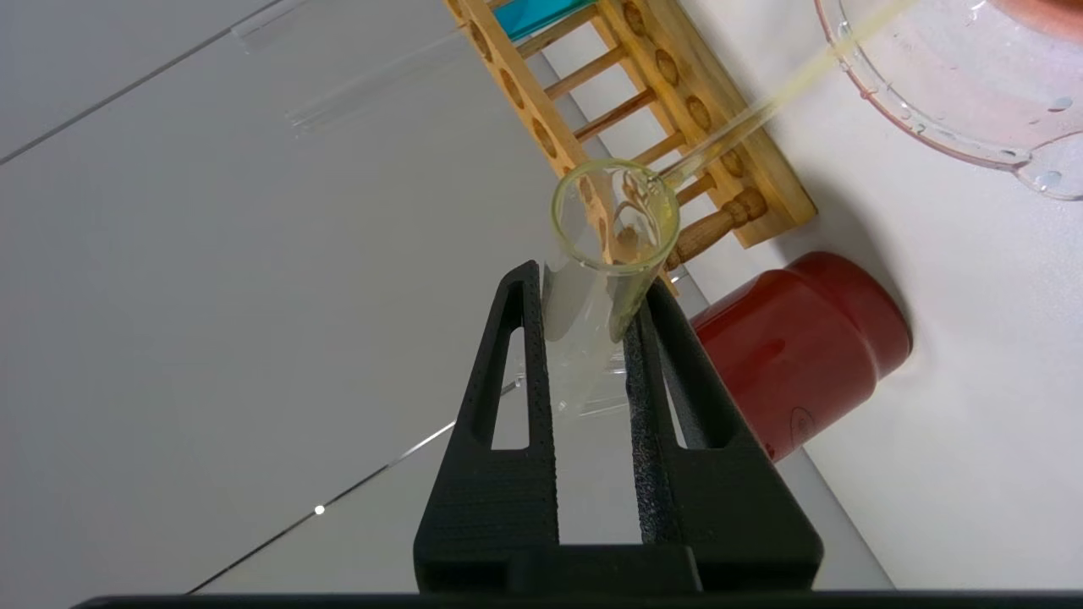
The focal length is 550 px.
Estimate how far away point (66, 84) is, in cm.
46.6
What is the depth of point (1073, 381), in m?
0.187
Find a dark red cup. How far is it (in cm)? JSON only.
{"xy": [802, 335], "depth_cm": 24.5}
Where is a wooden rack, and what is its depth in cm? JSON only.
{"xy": [686, 87], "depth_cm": 27.4}
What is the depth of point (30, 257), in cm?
46.1
